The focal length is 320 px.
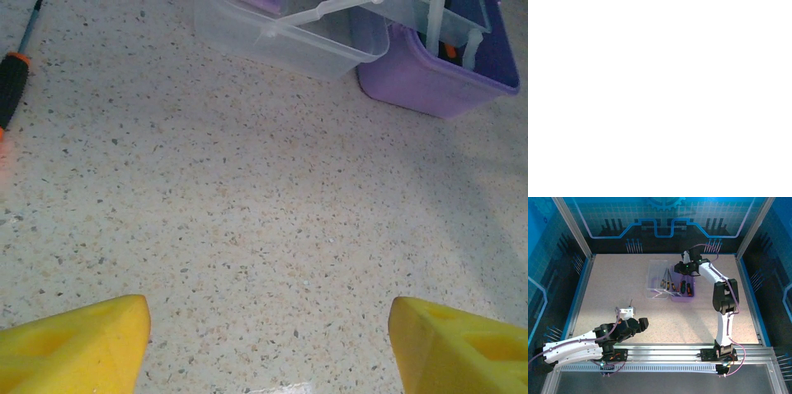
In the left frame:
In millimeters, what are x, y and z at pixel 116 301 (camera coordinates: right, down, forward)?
(-39, 28, 84)

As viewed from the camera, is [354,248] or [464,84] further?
[464,84]

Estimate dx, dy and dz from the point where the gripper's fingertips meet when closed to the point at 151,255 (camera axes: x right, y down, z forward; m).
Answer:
(-0.069, 0.002, 0.100)

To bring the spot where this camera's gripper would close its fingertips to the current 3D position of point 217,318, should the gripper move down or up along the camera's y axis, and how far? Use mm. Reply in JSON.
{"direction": "down", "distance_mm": 42}

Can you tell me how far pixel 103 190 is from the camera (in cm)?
19.1

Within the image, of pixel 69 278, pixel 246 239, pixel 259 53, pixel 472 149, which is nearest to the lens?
pixel 69 278

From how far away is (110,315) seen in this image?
7.7 cm

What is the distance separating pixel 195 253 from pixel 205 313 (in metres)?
0.037

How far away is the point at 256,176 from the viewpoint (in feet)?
0.784

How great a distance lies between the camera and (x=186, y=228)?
20.6 cm

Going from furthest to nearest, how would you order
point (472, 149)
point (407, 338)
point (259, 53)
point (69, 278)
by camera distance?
point (472, 149) > point (259, 53) > point (69, 278) > point (407, 338)

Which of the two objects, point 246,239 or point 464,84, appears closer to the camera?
point 246,239

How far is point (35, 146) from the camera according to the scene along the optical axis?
0.594 ft

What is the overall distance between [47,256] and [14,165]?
0.177ft

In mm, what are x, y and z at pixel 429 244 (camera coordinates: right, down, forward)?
(156, 45, 301)

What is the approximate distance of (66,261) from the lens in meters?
0.173

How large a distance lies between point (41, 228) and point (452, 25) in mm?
312

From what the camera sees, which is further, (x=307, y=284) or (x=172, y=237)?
(x=307, y=284)

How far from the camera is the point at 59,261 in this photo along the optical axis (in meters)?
0.172

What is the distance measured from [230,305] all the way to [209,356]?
0.103ft

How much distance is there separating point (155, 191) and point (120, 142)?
3.8 cm

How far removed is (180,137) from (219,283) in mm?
102

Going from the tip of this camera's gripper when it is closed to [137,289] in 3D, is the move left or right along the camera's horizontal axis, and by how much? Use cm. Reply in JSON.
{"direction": "left", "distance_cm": 7.4}

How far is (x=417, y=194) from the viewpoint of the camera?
0.312m

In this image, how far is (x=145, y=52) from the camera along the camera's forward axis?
8.89 inches

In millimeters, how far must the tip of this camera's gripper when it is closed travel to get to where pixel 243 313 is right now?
123

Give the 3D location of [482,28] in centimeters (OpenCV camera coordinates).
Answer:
(17.2, -13.3, 25.0)
